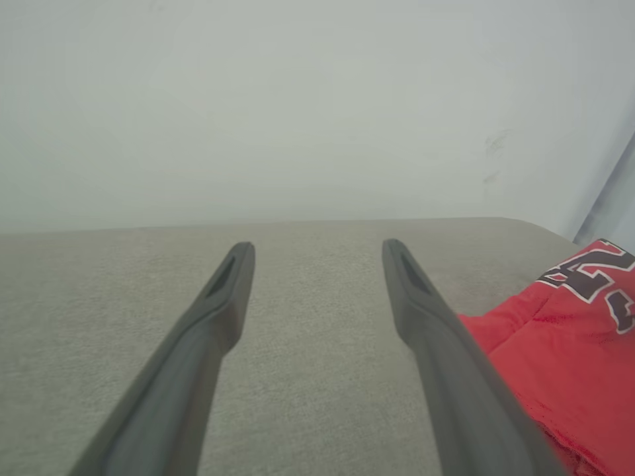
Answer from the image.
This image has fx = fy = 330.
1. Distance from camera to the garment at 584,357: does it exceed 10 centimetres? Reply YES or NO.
YES
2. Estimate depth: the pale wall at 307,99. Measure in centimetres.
57.6 centimetres
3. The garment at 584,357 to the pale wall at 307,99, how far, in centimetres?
53.1 centimetres
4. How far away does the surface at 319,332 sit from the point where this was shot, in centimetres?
27.6 centimetres
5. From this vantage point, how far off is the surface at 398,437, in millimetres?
210 millimetres
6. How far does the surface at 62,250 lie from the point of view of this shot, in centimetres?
34.5 centimetres
